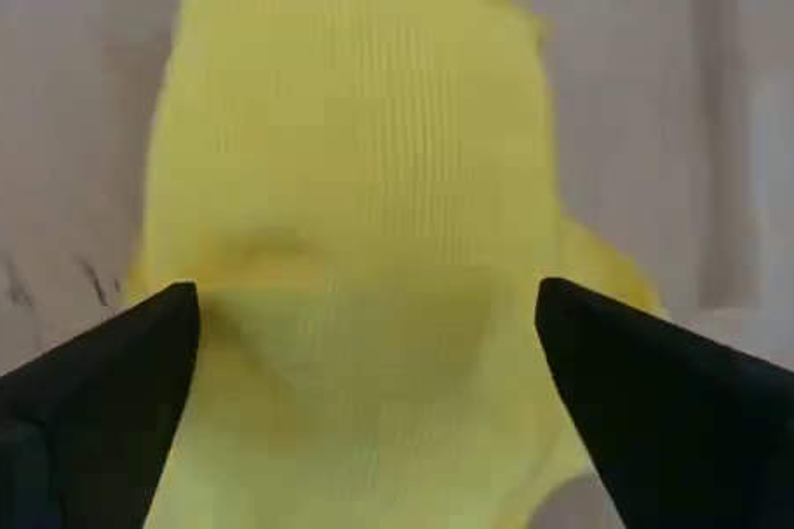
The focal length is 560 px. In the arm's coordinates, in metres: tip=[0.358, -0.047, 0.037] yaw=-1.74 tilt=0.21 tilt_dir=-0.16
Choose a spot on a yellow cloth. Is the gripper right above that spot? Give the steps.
Yellow cloth: pixel (356, 218)
Spot straight below the gripper: (377, 311)
Offset right in the picture ≈ -0.004 m
Offset up in the picture ≈ 0.019 m
Picture right, in the arm's axes = (cos(yaw), sin(yaw)) = (cos(-1.74), sin(-1.74)) = (-0.168, -0.986)
Picture up, in the arm's axes = (-sin(yaw), cos(yaw)) = (0.986, -0.168)
Move = offset right × picture right + offset up × picture up = -0.004 × (-0.168, -0.986) + 0.019 × (0.986, -0.168) = (0.019, 0.001) m
New position = tip + move = (0.358, -0.047) + (0.019, 0.001) = (0.377, -0.046) m
Length of the move = √(0.019² + 0.001²) = 0.019 m
Lined up (within 0.02 m)? 0.019 < 0.02, so yes
